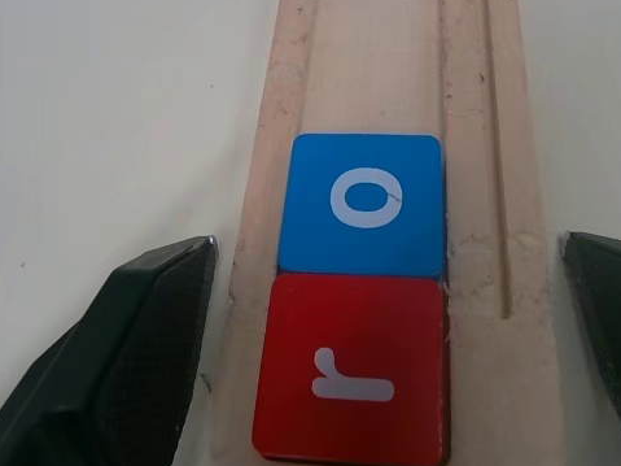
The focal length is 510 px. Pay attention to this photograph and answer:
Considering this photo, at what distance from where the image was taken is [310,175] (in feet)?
0.32

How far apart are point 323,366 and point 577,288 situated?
0.05 metres

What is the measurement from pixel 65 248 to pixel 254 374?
60 mm

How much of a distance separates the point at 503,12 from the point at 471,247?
0.06 m

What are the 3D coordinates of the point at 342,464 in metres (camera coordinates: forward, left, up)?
(0.076, -0.005, -0.034)

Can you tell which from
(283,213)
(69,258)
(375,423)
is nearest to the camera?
(375,423)

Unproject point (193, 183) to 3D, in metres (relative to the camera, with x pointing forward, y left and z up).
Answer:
(0.120, 0.027, 0.011)

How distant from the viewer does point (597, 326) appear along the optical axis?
0.08 meters

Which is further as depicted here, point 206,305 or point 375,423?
point 206,305

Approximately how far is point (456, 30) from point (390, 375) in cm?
7.7

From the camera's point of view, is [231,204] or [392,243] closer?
[392,243]

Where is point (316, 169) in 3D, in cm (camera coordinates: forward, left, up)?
(9.7, -0.1, 1.2)

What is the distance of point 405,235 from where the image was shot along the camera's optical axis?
8.8 cm

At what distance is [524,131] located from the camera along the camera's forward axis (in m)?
0.10

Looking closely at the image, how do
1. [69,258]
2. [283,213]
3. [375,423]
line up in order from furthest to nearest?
1. [69,258]
2. [283,213]
3. [375,423]

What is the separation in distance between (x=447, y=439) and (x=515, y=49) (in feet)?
0.26

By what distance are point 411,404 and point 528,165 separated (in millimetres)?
50

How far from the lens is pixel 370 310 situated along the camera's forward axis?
0.08m

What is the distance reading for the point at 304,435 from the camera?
7.8cm

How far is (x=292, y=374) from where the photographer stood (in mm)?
82

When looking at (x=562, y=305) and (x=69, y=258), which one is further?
(x=69, y=258)

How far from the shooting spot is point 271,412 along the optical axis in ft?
0.26

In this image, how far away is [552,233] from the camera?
10.1cm
